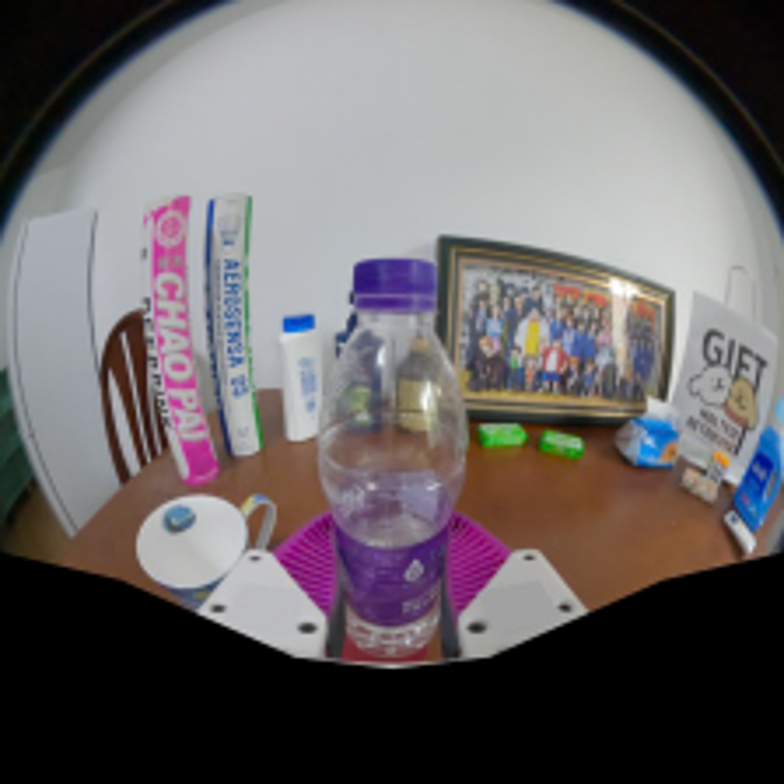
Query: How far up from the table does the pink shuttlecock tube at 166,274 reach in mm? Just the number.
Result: 364
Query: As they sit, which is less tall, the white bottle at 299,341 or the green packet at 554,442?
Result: green packet
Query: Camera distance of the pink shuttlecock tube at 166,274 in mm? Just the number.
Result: 254
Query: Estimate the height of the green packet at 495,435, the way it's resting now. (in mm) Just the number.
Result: 24
